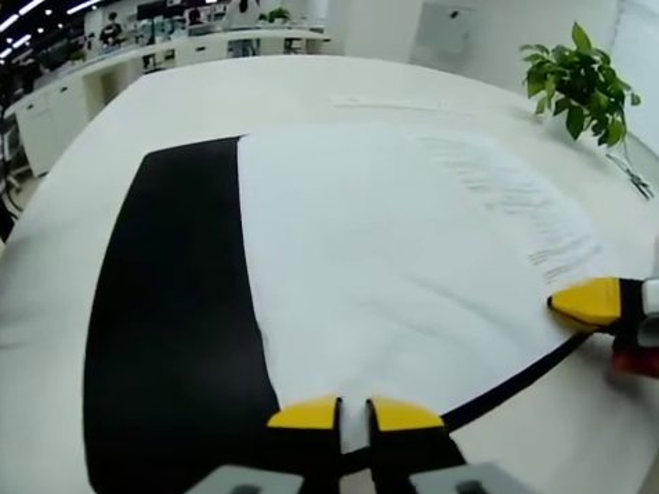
> Depth to the surface at x=390, y=356, please. (Unit: inches) Roughly is fine. Answer in JSON.
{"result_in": 5}
> Depth to the surface at x=587, y=169, please. (Unit: inches) Roughly is fine. Answer in JSON.
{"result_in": 18}
> Depth to the surface at x=373, y=21, please. (Unit: inches) Roughly is fine. Answer in JSON.
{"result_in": 83}
> Depth to the surface at x=529, y=468, please. (Unit: inches) Roughly is fine. Answer in JSON.
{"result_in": 4}
> Depth to the surface at x=455, y=261, please. (Unit: inches) Roughly is fine. Answer in JSON.
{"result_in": 7}
> Depth to the surface at x=148, y=98, please. (Unit: inches) Roughly is fine. Answer in JSON.
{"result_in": 18}
> please estimate depth for the surface at x=201, y=373
(Unit: inches) Roughly is fine. Answer in JSON.
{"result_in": 5}
> How far is the surface at x=148, y=98 from the surface at x=390, y=356? (Unit: inches) Roughly is fine. Answer in JSON.
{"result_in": 25}
